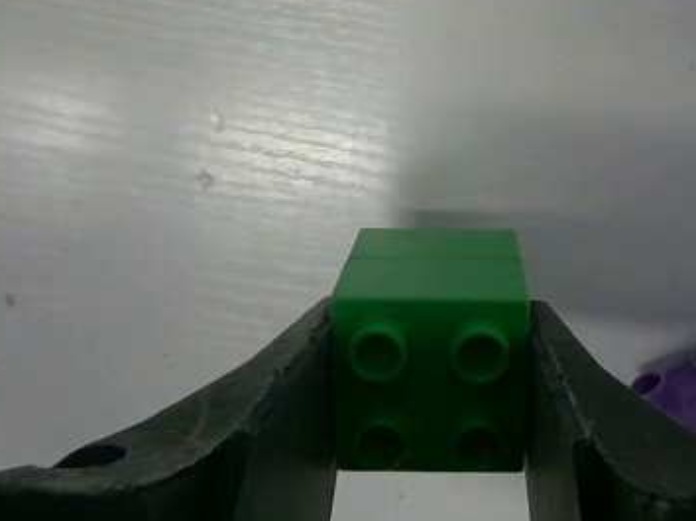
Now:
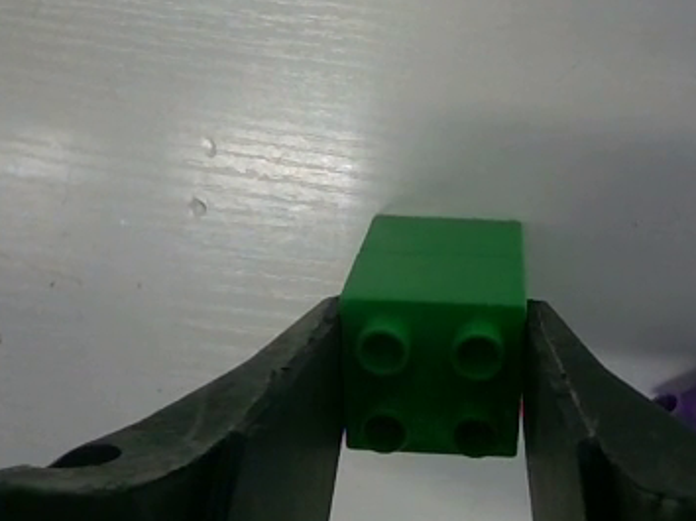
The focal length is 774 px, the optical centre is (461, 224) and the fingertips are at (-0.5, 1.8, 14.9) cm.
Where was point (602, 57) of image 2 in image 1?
[595, 46]
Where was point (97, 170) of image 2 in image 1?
[109, 141]
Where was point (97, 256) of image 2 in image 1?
[108, 224]
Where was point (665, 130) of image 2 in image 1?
[655, 119]
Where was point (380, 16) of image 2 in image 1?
[382, 0]
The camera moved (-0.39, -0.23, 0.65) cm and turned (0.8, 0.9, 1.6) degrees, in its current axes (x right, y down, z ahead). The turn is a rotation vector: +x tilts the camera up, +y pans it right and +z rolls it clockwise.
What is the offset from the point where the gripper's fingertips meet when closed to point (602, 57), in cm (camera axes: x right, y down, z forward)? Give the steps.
Same point in image 1: (595, 46)
Lens distortion: small
With the camera's turn undone = (595, 46) rotated by (-0.8, -0.9, -1.6) degrees = (577, 54)
Disparity in x = 577 - 602 = -25 px
Pixels from centre = 577 - 461 = 116 px
Depth = (focal length * move right - pixels from centre * move ahead) / disparity = (774 * (-0.39) - 116 * 0.65) / (-25) = (-301.86 - 75.4) / (-25) = -377.26 / (-25) = 15.1 cm
Right of the camera = (x - centre x) * depth / focal length = (602 - 461) * 15.1 / 774 = 2.8 cm
Down from the camera = (y - centre y) * depth / focal length = (57 - 224) * 15.1 / 774 = -3.3 cm
Offset = (right, down, depth) - fingertips = (2.8, -3.3, 15.1) - (-0.5, 1.8, 14.9) = (3.3, -5.1, 0.2) cm
Would the fingertips close on that exact spot? no
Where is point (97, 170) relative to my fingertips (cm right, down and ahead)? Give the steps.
Same point in image 1: (109, 141)
Lens distortion: small
With the camera's turn undone = (109, 141) rotated by (-0.8, -0.9, -1.6) degrees = (93, 161)
Disparity in y = 161 - 170 = -9 px, too small to triangulate
Depth by eye: about 16.4 cm
Right of the camera = (x - centre x) * depth / focal length = (97 - 461) * 16.4 / 774 = -7.7 cm
Down from the camera = (y - centre y) * depth / focal length = (170 - 224) * 16.4 / 774 = -1.1 cm
Offset = (right, down, depth) - fingertips = (-7.7, -1.1, 16.4) - (-0.5, 1.8, 14.9) = (-7.2, -2.9, 1.5) cm
Would the fingertips close on that exact spot? no
